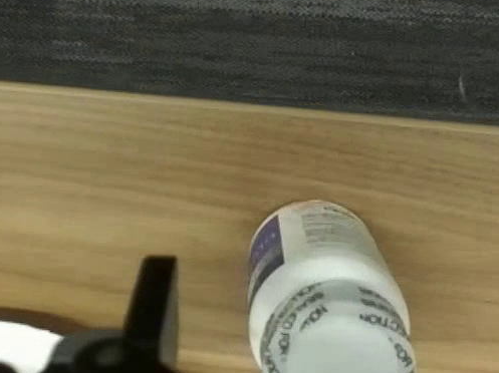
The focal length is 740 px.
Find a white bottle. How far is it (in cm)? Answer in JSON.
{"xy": [337, 363], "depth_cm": 18.8}
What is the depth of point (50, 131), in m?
0.260
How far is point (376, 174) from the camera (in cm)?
26.3
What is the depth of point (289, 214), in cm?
25.6
